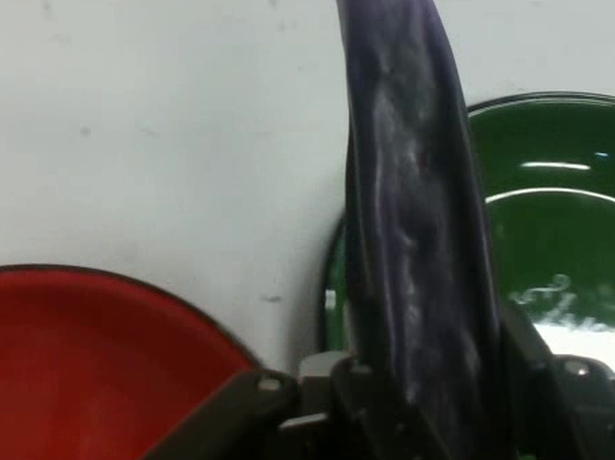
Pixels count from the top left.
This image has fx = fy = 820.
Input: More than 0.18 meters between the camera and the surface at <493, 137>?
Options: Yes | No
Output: Yes
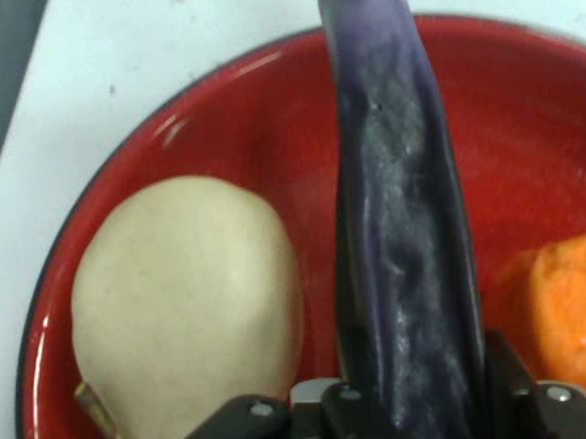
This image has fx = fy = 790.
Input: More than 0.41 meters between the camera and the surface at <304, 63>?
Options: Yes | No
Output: No
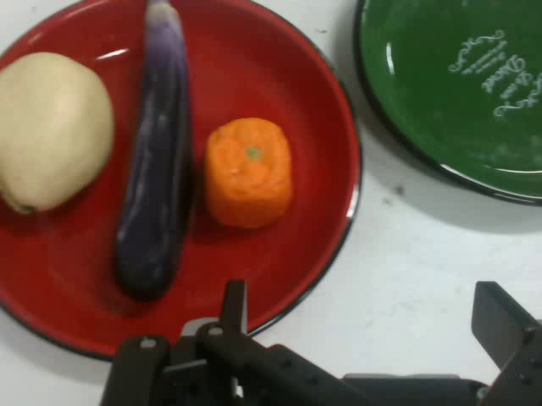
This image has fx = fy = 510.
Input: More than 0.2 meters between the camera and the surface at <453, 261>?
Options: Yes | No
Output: Yes
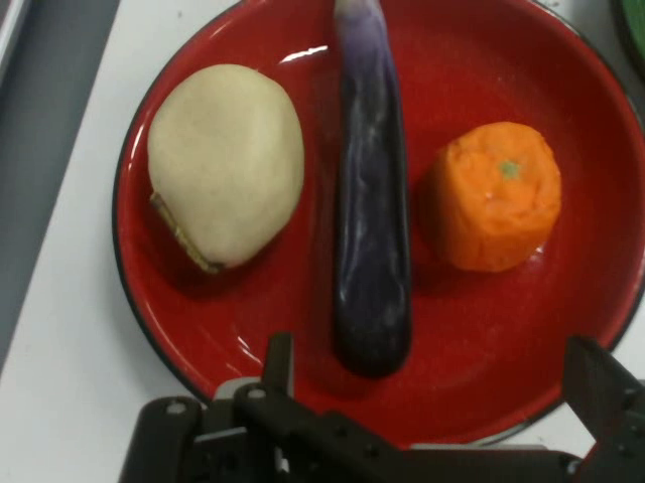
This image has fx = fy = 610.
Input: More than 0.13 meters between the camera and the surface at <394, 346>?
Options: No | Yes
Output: Yes
